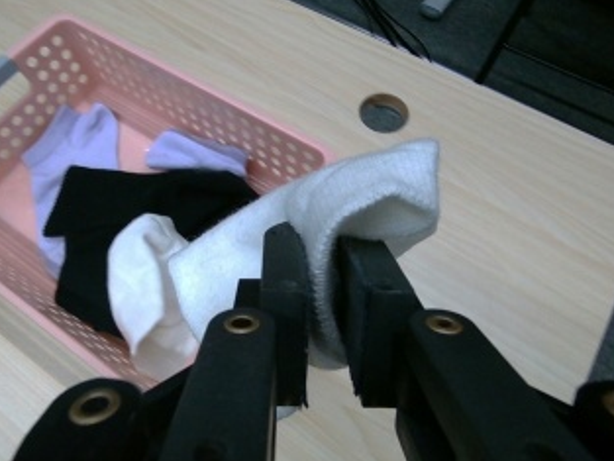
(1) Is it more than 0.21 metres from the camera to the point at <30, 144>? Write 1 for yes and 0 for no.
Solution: 1
